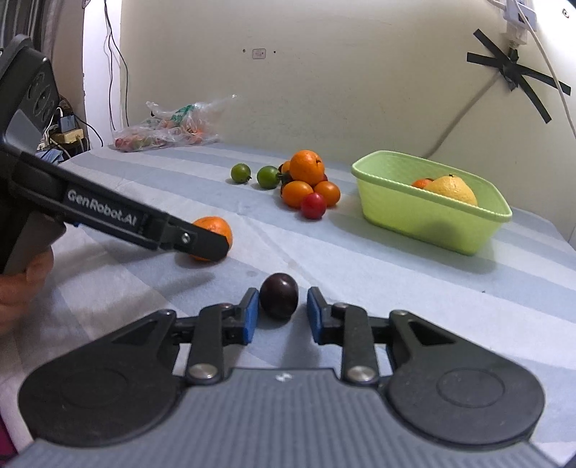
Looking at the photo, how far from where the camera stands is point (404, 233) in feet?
0.809

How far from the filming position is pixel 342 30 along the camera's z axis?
388mm

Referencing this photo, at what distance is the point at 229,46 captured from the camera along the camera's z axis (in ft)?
1.637

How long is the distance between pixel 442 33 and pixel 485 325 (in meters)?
0.465

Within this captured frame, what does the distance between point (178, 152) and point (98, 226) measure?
48.4 centimetres

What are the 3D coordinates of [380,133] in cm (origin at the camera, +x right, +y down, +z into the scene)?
(18.3, -18.4, 45.4)

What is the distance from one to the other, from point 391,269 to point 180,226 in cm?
15.8

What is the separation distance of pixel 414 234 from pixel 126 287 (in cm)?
25.6

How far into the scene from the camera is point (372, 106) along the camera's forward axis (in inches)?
17.22

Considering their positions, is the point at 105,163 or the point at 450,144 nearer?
the point at 450,144

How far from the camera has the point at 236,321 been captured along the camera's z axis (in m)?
0.095

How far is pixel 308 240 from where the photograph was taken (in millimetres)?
235

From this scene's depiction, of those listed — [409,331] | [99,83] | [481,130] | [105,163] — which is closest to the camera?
[409,331]

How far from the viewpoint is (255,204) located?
0.296 meters

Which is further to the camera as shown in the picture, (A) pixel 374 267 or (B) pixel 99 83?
(B) pixel 99 83

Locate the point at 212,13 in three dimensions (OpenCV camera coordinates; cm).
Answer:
(-16.7, -52.3, 46.9)

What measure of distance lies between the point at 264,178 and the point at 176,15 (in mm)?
603

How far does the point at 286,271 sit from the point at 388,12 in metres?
0.481

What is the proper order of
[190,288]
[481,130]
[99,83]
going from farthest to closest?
1. [99,83]
2. [481,130]
3. [190,288]

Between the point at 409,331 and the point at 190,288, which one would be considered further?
the point at 190,288

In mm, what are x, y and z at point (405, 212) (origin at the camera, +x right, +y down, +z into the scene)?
(114, -18, 230)

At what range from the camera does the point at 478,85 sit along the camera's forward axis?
32.0 cm

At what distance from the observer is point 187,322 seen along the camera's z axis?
87 millimetres
